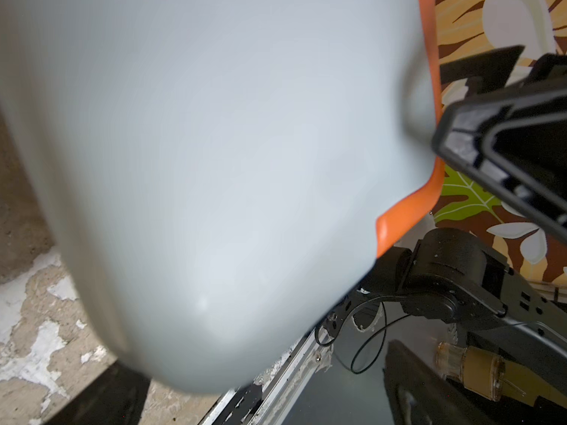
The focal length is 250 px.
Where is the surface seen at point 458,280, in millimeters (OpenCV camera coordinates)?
(168, 61, 253)

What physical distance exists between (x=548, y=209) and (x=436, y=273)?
199 millimetres

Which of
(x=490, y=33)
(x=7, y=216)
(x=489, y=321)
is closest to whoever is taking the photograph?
(x=7, y=216)

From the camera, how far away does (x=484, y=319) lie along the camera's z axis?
0.257 metres

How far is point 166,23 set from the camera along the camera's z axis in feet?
0.130

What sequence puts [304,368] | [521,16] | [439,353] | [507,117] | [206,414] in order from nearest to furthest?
[507,117] < [206,414] < [304,368] < [521,16] < [439,353]

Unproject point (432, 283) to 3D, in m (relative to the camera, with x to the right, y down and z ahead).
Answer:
(0.152, 0.068, 0.267)

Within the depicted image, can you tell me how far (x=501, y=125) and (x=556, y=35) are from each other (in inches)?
17.96

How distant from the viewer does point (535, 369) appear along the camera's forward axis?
271 millimetres

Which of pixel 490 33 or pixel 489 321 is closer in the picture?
pixel 489 321

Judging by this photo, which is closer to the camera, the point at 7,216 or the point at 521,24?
the point at 7,216

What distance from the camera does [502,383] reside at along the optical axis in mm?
573

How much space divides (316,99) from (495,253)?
1.032ft

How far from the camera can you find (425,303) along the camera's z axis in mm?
279

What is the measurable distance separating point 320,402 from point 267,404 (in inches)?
3.71

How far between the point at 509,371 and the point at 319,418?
1.686 feet

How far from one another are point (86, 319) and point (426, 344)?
66.1 centimetres

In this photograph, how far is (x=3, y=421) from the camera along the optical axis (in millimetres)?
127

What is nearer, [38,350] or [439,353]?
[38,350]

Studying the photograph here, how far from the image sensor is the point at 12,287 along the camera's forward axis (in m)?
0.128

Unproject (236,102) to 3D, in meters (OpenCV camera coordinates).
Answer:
(-0.009, -0.018, 0.044)

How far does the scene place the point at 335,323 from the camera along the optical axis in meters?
0.329

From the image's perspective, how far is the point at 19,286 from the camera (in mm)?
130
